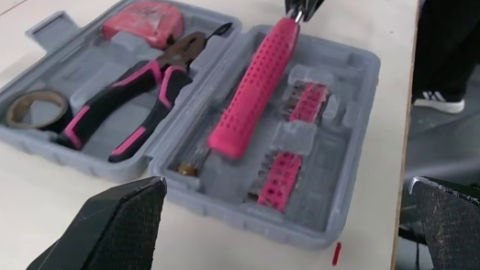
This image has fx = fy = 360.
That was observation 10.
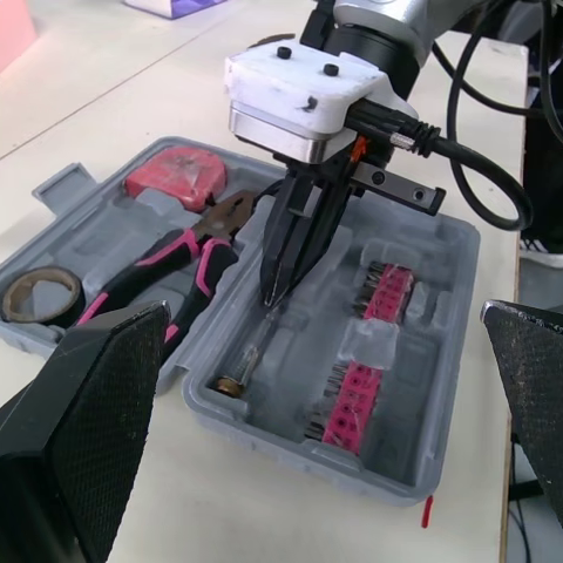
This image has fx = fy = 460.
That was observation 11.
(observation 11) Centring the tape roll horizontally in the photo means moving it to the right.
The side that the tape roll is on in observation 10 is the left.
